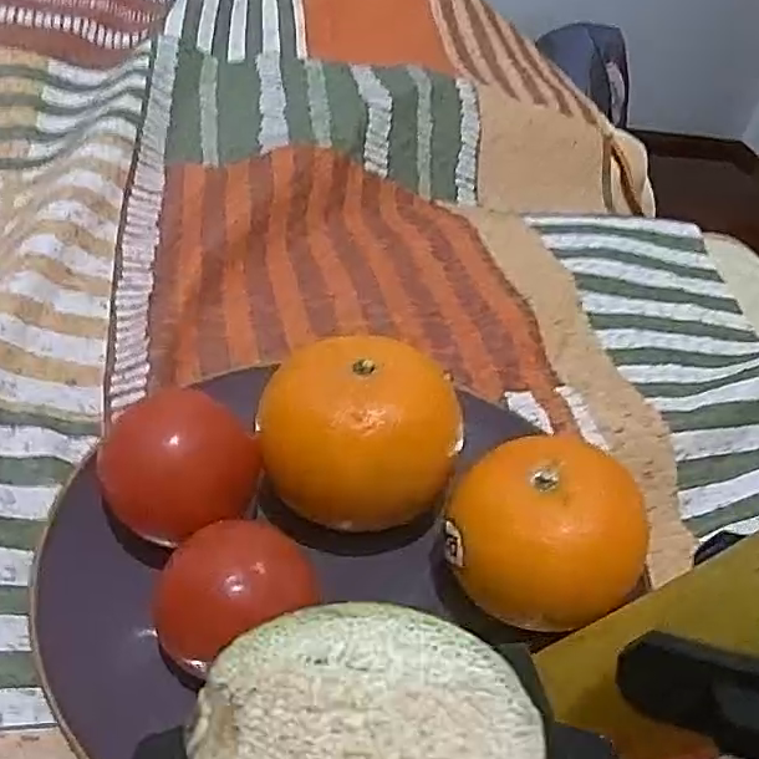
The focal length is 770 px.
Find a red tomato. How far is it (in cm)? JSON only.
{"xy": [178, 459], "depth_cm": 21.1}
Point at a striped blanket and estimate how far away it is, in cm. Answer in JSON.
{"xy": [81, 100], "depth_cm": 38.2}
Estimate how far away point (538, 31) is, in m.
1.431
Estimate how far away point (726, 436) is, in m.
0.315
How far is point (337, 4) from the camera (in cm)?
49.6
